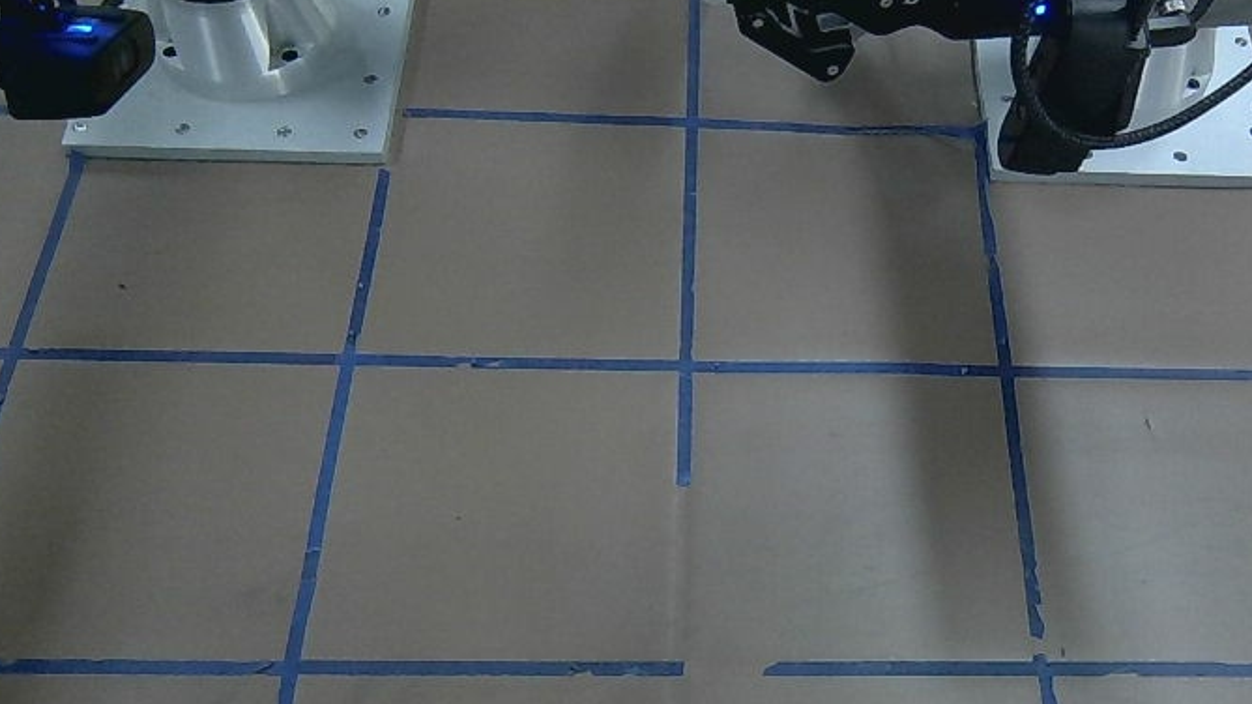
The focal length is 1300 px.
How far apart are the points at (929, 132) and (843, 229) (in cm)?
12.8
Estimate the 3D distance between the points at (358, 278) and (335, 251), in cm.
3.1
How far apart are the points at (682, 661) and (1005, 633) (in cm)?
21.7
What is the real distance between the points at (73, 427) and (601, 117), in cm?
47.1
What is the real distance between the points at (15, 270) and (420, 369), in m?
0.324
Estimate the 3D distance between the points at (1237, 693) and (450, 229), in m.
0.677
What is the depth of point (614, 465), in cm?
92.5
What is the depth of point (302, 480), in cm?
90.8
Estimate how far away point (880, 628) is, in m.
0.871
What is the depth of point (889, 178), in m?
1.074
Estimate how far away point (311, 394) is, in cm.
94.4
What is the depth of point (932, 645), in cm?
86.6
